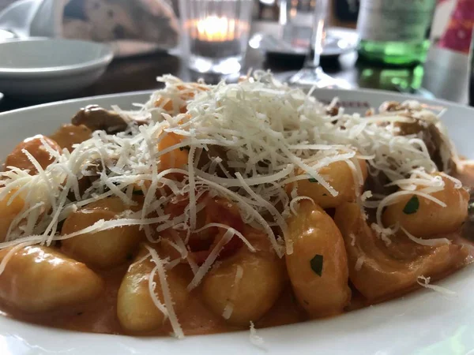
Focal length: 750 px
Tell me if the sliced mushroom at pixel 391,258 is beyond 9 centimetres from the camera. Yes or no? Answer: Yes
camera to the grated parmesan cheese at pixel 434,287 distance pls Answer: 19.6 centimetres
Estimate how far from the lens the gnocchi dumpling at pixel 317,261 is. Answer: 19.0 centimetres
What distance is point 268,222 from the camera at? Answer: 20.5 centimetres
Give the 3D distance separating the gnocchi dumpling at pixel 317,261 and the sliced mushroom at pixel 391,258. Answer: 2.8 centimetres
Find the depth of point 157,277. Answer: 19.0 centimetres
